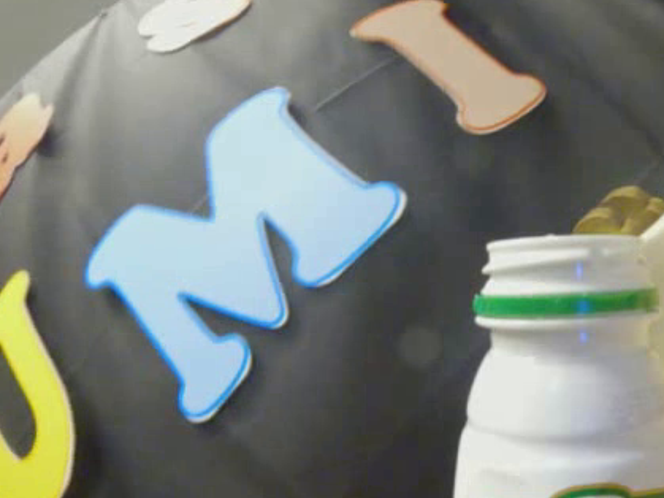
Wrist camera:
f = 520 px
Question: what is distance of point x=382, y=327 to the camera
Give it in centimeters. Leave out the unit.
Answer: 57.3

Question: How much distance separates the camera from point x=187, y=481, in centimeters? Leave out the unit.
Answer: 57.8

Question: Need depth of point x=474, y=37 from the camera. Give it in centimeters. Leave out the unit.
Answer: 71.1

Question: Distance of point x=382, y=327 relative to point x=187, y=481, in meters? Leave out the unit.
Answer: 0.340

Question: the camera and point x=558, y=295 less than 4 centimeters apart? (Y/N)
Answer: N

